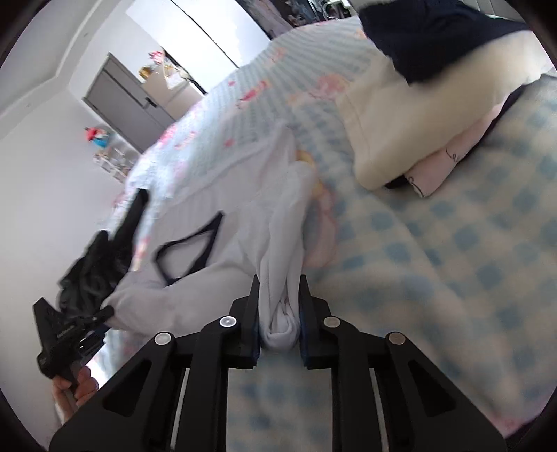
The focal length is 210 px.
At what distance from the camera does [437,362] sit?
0.07m

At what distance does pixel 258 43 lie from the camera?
1.34 metres

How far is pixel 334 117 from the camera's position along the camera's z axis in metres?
0.27

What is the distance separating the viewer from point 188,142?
2.481 ft

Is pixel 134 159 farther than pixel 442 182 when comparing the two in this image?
Yes

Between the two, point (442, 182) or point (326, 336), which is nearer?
point (326, 336)

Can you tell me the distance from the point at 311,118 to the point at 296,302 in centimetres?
28.8

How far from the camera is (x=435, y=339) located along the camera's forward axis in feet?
0.24

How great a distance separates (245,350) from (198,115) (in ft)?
3.44

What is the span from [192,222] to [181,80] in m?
2.08

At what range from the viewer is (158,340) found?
6.3 cm

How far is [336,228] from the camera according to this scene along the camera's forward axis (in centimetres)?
15.2

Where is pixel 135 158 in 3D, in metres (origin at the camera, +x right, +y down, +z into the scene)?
(-2.068, -1.005, 2.498)

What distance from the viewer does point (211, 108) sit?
800mm

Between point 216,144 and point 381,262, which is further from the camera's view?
point 216,144

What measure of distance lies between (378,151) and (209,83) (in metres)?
2.11

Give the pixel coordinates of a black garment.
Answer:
[91,271]

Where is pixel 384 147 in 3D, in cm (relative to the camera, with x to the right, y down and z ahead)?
(7.5, -5.6, 13.0)
